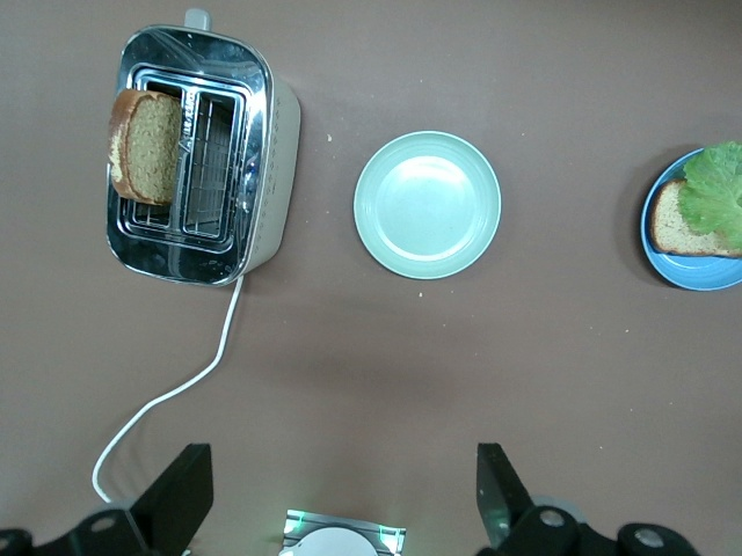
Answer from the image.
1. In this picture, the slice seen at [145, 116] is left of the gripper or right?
That's left.
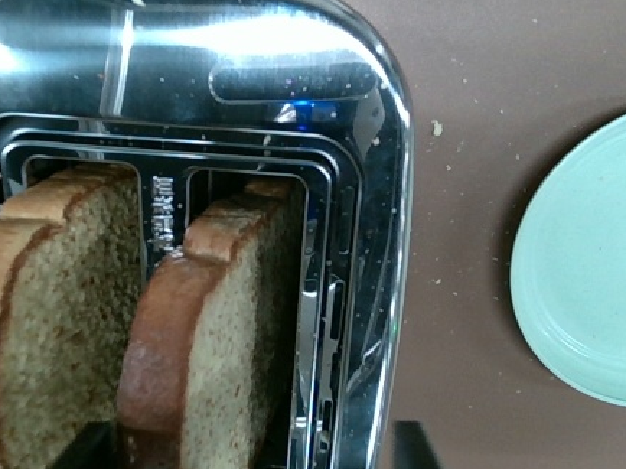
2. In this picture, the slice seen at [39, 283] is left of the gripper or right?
That's left.
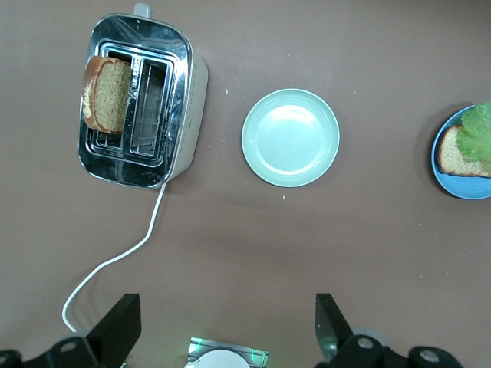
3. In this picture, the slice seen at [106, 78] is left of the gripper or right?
That's left.
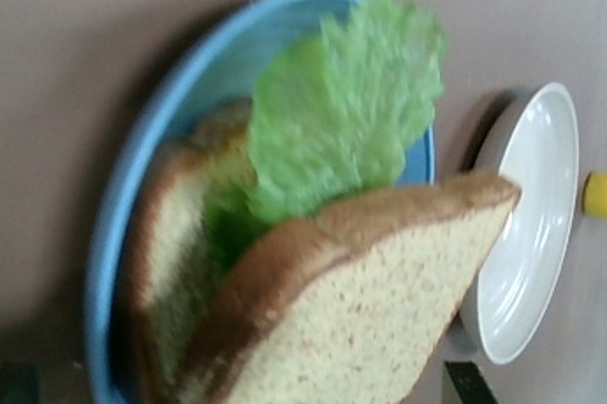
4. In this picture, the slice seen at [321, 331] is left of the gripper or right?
That's right.
